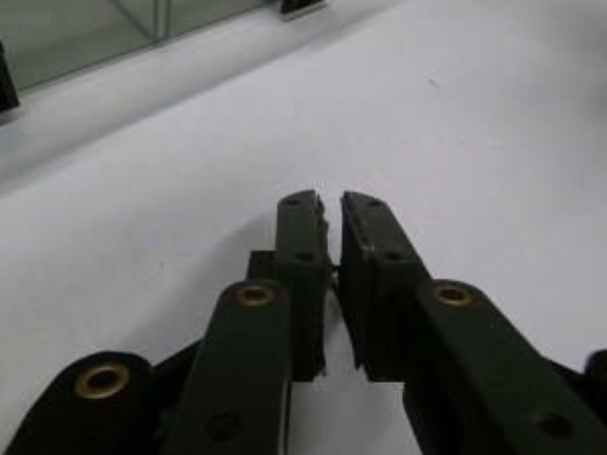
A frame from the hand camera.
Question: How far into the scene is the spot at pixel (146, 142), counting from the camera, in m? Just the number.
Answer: 0.118

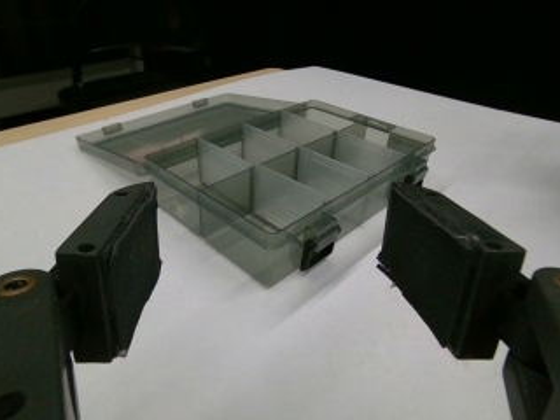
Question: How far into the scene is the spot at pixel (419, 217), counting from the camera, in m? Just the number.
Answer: 0.087

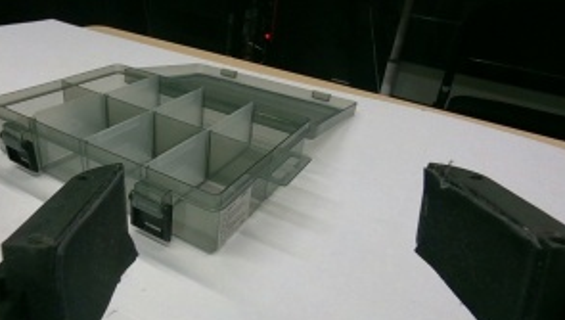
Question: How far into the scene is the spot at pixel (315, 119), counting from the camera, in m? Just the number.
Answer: 0.406

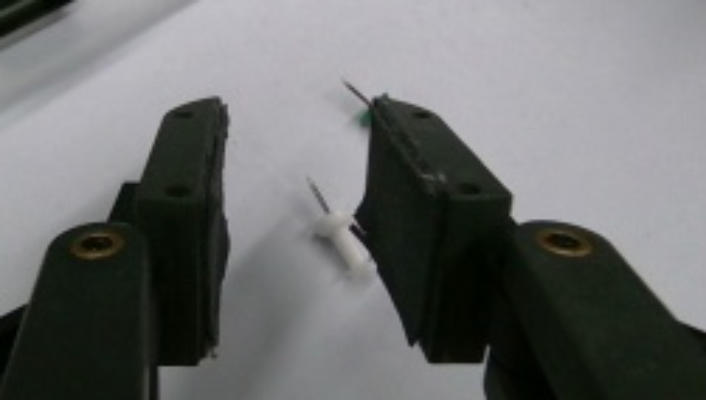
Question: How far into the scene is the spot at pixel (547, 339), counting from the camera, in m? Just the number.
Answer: 0.067

